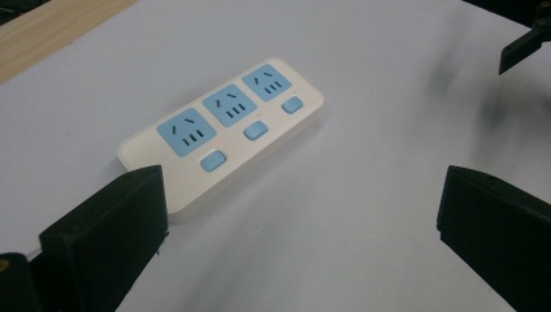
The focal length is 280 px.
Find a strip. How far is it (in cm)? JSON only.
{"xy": [221, 133], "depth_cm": 22.0}
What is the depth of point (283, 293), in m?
0.199
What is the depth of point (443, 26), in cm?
37.7
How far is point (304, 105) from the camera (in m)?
0.244
